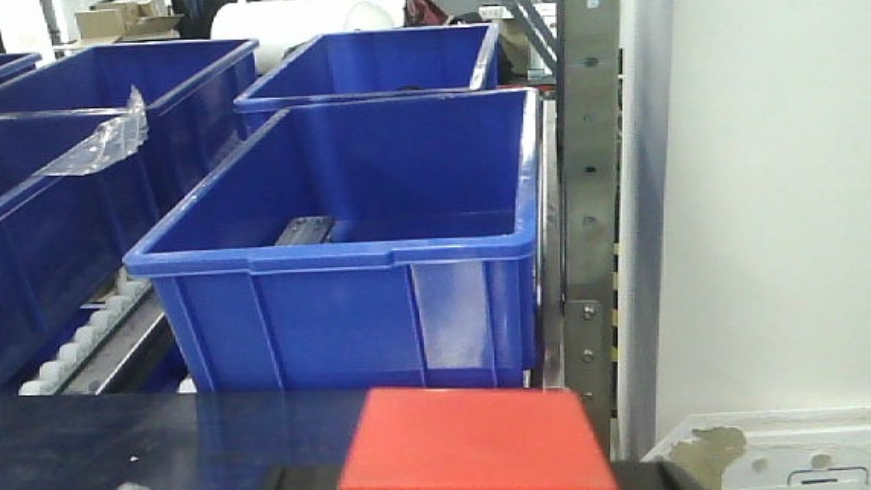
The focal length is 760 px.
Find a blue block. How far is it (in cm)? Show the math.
Location: (417, 298)
Endpoints: (137, 244), (535, 237)
Span in pixels = √((535 - 137)² + (244 - 237)²) = 398 px
Real span ≈ 34.2 cm
Distance from the camera = focal length · real span / span in pixels = 760 · 34.2 / 398 = 65.3 cm
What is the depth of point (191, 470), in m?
0.58
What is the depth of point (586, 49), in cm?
66.2
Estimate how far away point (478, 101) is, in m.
0.97
